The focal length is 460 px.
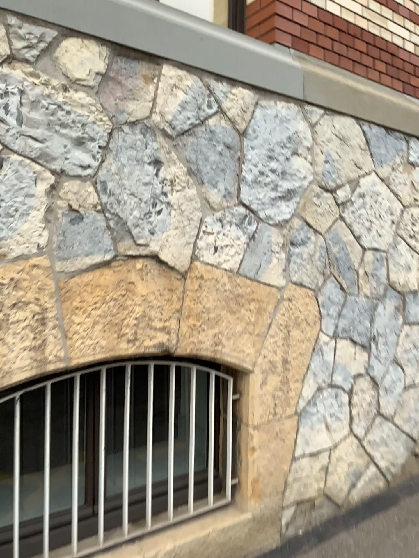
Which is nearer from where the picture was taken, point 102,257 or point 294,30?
point 102,257

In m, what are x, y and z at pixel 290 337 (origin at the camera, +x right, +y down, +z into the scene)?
(0.40, 0.32, 2.30)

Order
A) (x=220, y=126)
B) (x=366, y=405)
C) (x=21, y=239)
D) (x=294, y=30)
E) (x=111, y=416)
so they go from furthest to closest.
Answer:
(x=366, y=405), (x=294, y=30), (x=111, y=416), (x=220, y=126), (x=21, y=239)

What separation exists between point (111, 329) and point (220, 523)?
108 centimetres

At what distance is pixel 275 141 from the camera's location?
7.31ft

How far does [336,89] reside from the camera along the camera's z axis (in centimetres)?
250

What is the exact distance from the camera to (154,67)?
6.08ft

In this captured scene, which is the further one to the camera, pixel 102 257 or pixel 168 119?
pixel 168 119

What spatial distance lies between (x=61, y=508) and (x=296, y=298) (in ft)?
4.59

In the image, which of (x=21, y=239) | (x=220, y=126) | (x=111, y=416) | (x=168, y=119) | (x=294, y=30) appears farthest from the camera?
(x=294, y=30)

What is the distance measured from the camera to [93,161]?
5.63 feet

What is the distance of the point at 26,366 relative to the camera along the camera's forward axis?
5.22 ft

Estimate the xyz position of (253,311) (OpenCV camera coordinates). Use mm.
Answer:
(207, 181, 2156)

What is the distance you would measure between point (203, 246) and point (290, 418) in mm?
994

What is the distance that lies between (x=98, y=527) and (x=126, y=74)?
5.93 ft

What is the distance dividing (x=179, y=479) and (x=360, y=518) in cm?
112

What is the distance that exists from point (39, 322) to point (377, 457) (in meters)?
2.17

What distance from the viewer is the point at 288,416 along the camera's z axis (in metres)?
2.30

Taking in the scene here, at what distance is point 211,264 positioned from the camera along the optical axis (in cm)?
203

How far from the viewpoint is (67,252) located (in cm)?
165

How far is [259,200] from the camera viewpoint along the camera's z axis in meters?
2.17

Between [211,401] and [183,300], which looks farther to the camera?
[211,401]

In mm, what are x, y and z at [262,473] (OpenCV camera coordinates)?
(255, 961, 2223)
